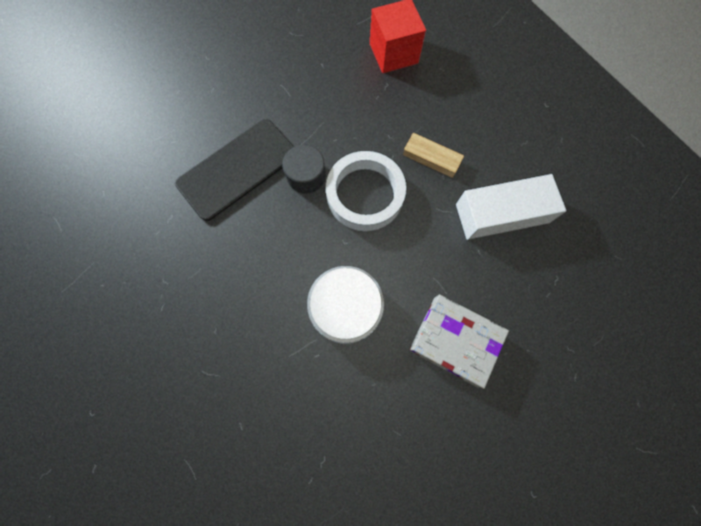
Tell me the distance between the camera and the phone at 234,170. [meters] Leave out the unit.
Answer: 0.48
Which one is farther, camera-wise: the can at 345,304 or the block at 396,35?
Answer: block
Please tell me the depth of the box at 459,341 as seen from the camera. [meters] Leave out the unit.
Answer: 0.41
At what distance from the camera does the point at 150,207 appear (meters)? Leave out the unit.
Answer: 0.48
For this image, determine the depth of the point at 265,133. [meters] Leave out the unit.
Answer: 0.49
Q: distance between the box at 459,341 and the point at 64,181 (meters)? Leave out the unit.
Answer: 0.54
how far between the block at 396,35 and the phone at 234,170
[meters] Leave out the unit.
Answer: 0.27
i need the depth for the point at 253,165
[meters] Leave out the unit.
Answer: 0.48
